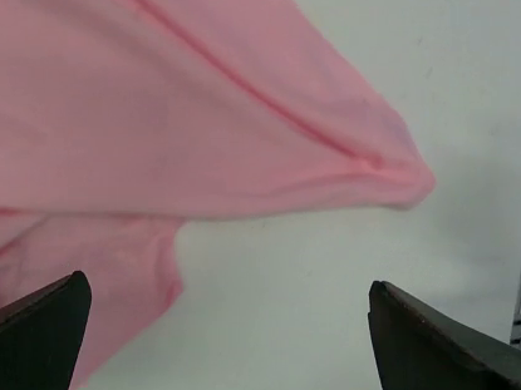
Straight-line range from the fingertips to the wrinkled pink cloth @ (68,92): 25 cm.
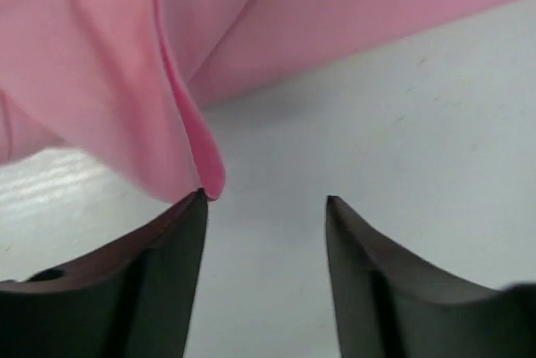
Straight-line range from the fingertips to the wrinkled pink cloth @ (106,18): 12 cm.
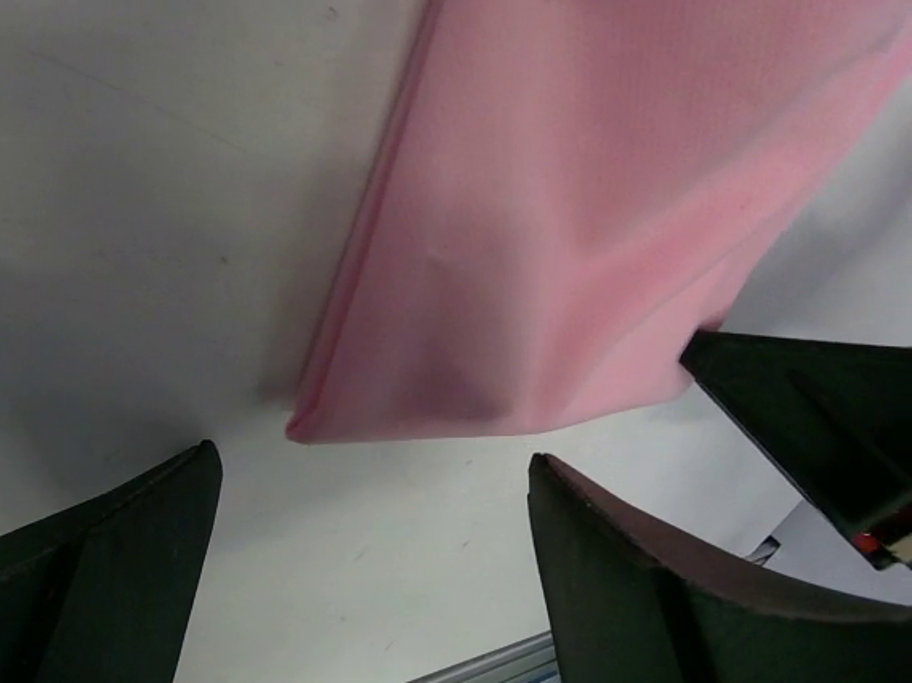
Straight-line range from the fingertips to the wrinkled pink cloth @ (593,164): 9 cm.
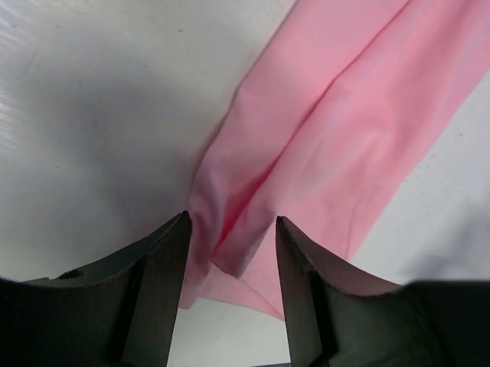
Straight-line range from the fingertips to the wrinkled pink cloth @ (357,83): 12 cm.
